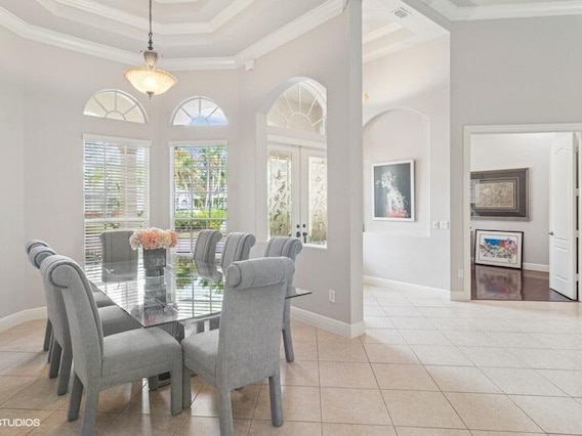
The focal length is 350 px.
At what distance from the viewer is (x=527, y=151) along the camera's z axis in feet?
22.9

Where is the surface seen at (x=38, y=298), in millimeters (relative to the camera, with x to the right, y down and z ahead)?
(-3040, 968, 4052)

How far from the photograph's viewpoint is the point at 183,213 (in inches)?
196

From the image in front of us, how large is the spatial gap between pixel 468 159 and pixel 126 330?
182 inches

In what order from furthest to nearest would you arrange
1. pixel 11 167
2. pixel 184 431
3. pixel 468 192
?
pixel 468 192 > pixel 11 167 > pixel 184 431

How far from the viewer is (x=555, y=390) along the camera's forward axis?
2535 mm

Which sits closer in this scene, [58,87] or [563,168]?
[58,87]

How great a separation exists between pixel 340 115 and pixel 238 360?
8.69 ft

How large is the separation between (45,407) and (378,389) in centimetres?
228

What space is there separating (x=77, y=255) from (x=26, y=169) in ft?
3.82

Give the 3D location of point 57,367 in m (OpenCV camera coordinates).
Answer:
(-1.81, 1.17, 2.62)

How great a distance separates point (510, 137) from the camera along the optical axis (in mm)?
7130

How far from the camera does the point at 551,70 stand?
469 centimetres

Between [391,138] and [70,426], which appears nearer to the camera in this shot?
[70,426]

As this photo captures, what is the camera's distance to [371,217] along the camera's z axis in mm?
6031

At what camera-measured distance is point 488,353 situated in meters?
3.17

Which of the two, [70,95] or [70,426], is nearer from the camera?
[70,426]

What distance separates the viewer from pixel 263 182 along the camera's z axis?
15.6 feet

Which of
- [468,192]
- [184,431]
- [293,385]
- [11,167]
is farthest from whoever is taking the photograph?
[468,192]

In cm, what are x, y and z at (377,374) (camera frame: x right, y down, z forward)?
(69, 124, 277)

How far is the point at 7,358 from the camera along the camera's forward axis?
295 centimetres

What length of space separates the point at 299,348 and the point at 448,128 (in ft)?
11.8

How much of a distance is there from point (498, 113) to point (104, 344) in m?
5.28
